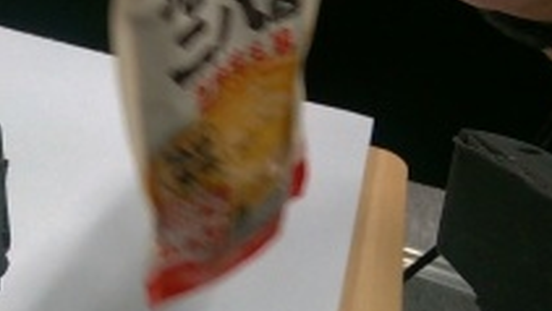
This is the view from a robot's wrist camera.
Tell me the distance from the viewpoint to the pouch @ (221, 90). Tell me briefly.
The depth at the pouch @ (221, 90) is 16.4 cm.

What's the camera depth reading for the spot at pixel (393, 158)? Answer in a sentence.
From where the picture was taken, the spot at pixel (393, 158) is about 53.1 cm away.

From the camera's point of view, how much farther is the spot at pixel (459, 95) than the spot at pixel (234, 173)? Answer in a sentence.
Compared with the spot at pixel (234, 173), the spot at pixel (459, 95) is farther from the lens by 101.5 cm.

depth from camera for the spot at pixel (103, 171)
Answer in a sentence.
The distance between the lens and the spot at pixel (103, 171) is 39.5 cm.

